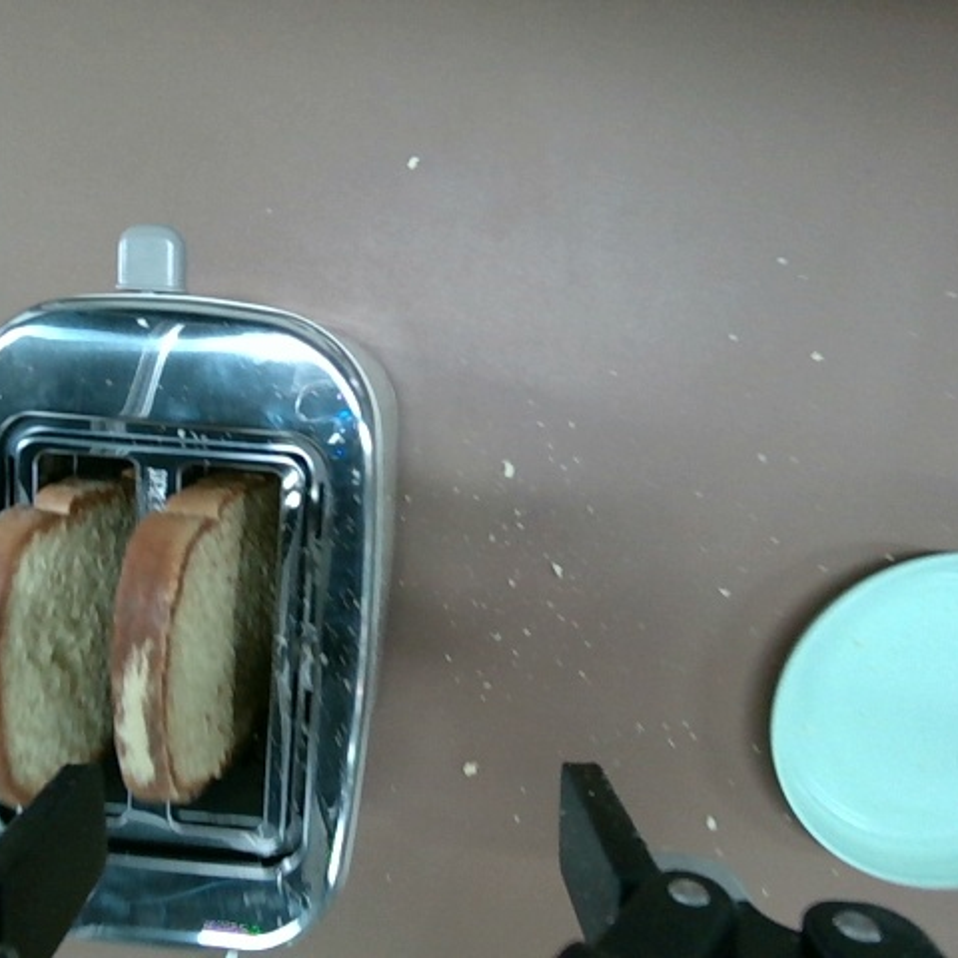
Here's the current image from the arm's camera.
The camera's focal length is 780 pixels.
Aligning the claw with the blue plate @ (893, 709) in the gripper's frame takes 30.8 cm to the right and 9.2 cm down.
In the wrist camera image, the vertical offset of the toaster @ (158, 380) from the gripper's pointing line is 9.0 cm up.
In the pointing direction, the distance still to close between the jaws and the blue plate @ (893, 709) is 27.8 cm.
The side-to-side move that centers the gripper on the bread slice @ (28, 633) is 10.3 cm to the left.
